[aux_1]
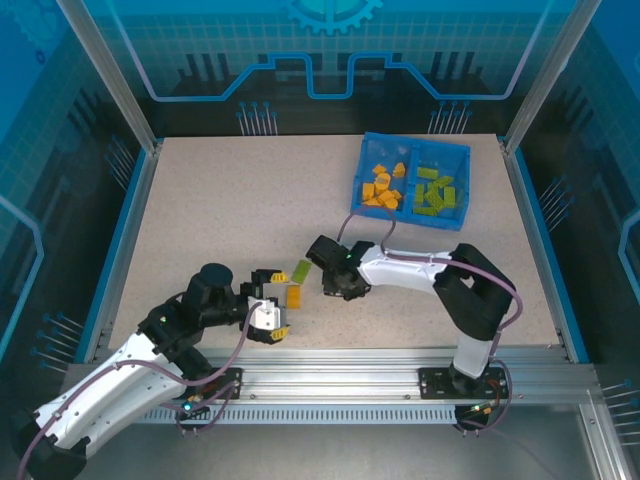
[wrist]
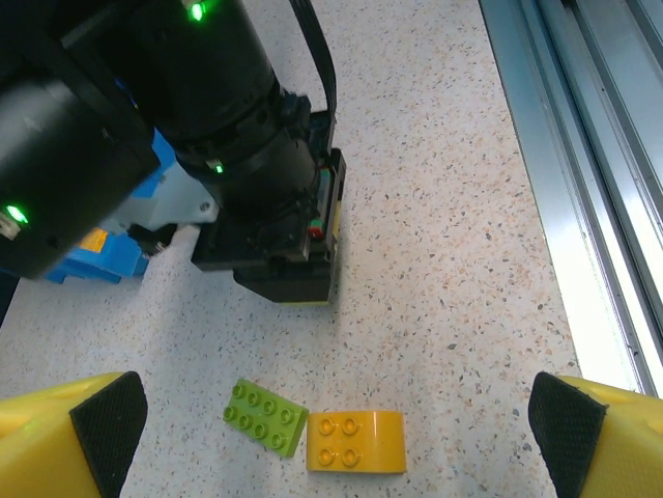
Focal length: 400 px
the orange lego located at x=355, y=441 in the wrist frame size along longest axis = 59 millimeters.
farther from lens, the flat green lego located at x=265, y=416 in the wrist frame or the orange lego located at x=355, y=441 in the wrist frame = The flat green lego.
